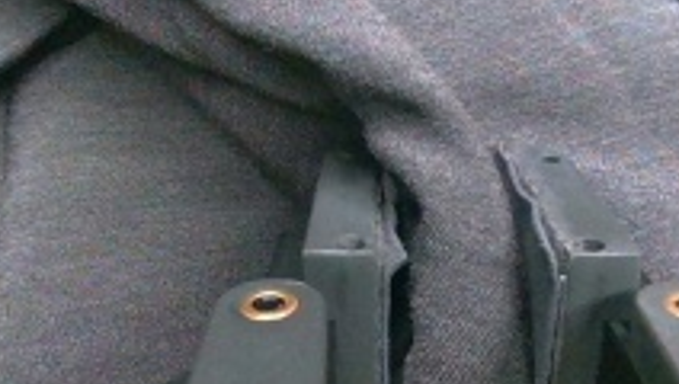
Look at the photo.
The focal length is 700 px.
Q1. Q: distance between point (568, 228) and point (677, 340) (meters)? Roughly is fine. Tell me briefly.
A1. The 3D distance between point (568, 228) and point (677, 340) comes to 0.02 meters.

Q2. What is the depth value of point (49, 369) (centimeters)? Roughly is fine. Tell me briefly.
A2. The camera is separated from point (49, 369) by 10 centimeters.

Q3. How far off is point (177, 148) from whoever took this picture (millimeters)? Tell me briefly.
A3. The range from the camera to point (177, 148) is 119 millimeters.

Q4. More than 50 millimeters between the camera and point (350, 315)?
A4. Yes

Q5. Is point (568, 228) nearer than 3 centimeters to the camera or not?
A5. No

